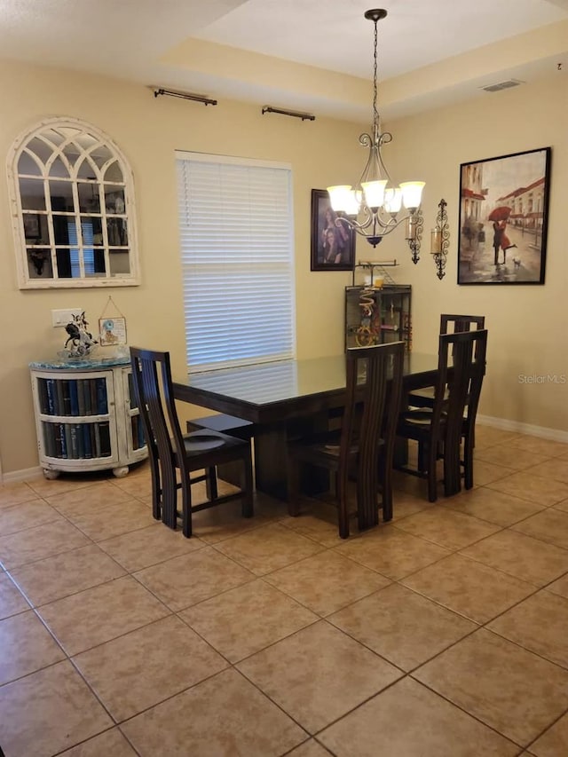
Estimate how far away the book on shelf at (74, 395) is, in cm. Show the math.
Edge pixels: (72, 380), (74, 415)
Real span: about 23.3 cm
Apparent span = sqrt((74 - 72)^2 + (415 - 380)^2) = 35 px
Focal length: about 580 px
Distance = focal length * real span / apparent span = 580 * 23.3 / 35 = 386.1 cm
